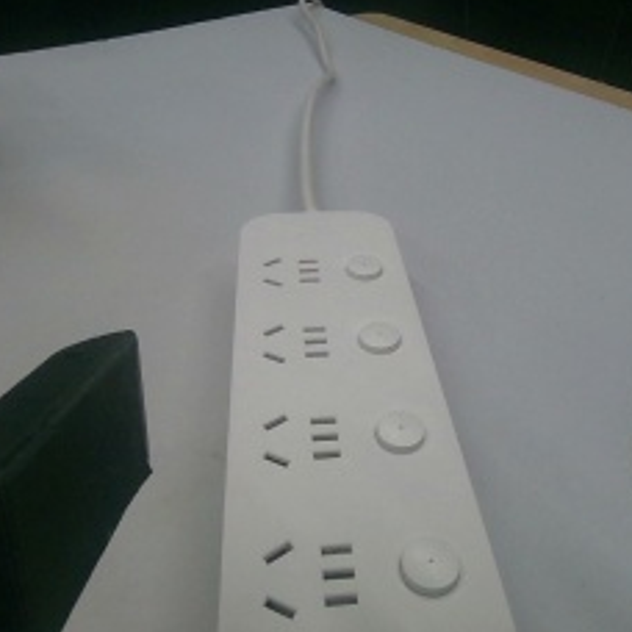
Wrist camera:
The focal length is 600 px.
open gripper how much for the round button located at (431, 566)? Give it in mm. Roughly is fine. about 13 mm
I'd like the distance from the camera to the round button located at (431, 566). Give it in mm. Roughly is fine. about 145 mm
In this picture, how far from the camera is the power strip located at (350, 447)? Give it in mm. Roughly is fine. about 174 mm
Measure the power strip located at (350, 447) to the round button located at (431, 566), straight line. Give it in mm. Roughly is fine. about 41 mm
